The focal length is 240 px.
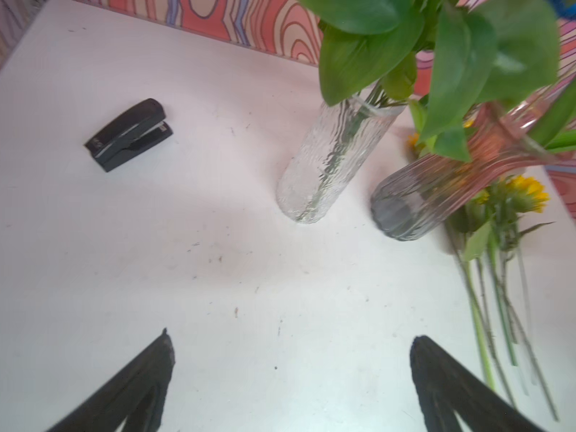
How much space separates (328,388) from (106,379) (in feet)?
0.754

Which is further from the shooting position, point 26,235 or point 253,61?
point 253,61

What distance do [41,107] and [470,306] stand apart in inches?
26.74

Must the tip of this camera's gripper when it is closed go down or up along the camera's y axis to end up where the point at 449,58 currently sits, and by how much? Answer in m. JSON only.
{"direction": "up", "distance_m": 0.112}

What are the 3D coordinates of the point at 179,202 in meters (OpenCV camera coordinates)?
(-0.144, -0.017, 0.322)

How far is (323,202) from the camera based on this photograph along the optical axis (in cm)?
31.4

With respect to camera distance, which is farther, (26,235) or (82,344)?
(26,235)

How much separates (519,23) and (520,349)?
469mm

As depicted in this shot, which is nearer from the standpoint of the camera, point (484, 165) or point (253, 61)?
point (484, 165)

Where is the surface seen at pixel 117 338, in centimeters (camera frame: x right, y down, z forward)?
(-17.3, 11.7, 24.9)

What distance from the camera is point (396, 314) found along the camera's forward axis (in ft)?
1.129

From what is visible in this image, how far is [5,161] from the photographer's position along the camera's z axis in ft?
0.933

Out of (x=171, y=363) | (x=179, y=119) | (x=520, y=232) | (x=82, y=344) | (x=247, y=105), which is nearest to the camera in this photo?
(x=171, y=363)

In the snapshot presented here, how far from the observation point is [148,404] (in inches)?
3.27

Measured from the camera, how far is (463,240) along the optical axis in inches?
16.78

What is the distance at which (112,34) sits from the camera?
40.5cm

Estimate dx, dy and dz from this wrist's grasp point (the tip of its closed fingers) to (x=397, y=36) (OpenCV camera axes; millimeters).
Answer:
(47, -123, 8)

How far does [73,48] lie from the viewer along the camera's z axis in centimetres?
37.2

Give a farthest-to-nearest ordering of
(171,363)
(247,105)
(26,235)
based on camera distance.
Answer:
(247,105) > (26,235) > (171,363)

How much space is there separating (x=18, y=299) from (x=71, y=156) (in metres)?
0.163

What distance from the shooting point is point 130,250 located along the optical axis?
28.4 cm

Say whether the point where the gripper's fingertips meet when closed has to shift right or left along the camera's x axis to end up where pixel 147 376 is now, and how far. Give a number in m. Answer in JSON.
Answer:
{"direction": "left", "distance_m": 0.047}

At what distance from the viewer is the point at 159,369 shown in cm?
8.7

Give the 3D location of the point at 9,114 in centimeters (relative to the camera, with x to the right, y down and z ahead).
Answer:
(-35.2, -12.1, 30.7)

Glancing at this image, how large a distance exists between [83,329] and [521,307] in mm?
630

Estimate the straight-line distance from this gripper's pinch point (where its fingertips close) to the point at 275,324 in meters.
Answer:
0.212

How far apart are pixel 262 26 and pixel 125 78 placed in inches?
11.00
